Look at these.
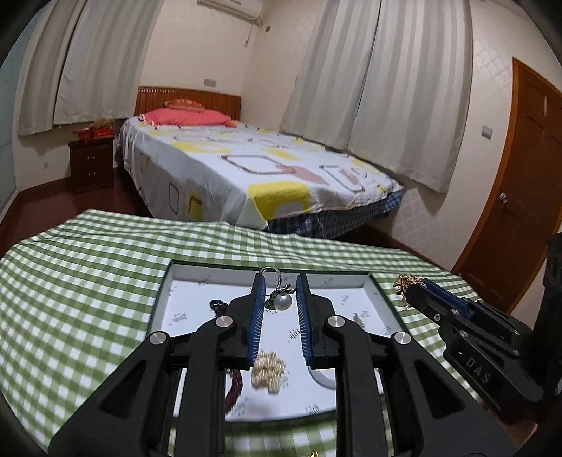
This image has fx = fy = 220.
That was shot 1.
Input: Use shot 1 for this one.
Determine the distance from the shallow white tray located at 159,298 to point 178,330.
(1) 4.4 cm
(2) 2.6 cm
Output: (1)
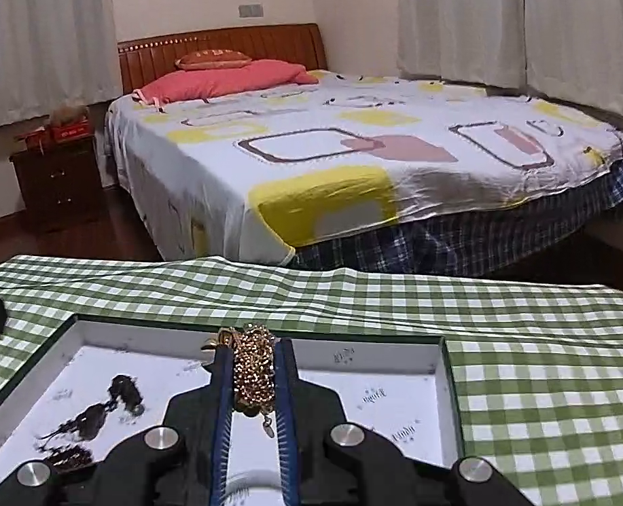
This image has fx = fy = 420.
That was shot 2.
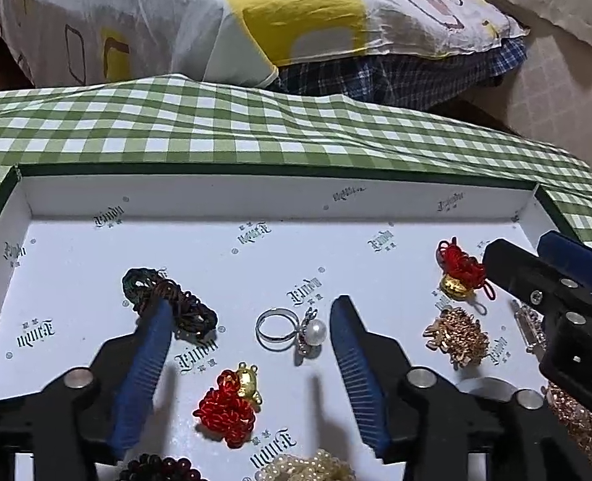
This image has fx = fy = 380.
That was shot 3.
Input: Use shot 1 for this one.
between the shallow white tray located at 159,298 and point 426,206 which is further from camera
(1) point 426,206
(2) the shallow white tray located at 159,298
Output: (1)
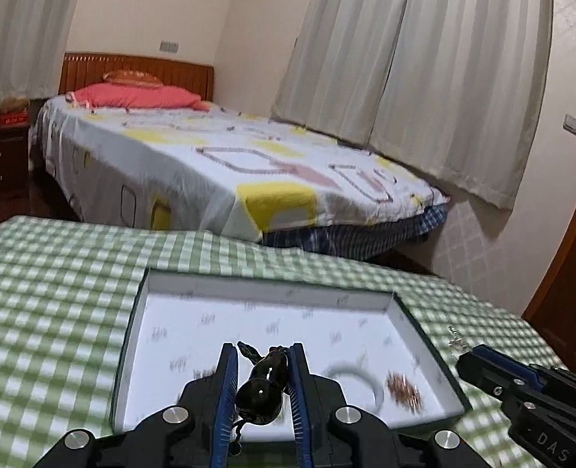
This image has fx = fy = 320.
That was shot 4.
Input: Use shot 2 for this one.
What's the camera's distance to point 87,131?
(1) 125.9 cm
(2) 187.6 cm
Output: (2)
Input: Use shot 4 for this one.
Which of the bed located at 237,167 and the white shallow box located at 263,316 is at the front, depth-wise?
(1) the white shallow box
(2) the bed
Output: (1)
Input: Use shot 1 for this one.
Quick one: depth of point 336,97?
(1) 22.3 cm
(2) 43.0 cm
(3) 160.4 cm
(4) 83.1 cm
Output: (3)
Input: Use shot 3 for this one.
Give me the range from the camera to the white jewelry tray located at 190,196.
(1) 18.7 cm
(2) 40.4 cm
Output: (1)
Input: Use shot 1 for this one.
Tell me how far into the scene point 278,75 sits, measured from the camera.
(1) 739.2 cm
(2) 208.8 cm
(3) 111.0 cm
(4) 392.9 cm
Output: (2)
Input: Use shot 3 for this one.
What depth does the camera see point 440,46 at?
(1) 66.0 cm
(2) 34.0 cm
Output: (1)
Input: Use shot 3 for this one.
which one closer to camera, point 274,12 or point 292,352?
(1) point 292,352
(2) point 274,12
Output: (1)
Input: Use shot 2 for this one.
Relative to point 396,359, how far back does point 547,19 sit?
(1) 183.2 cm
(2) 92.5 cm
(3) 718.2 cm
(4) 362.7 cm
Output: (2)
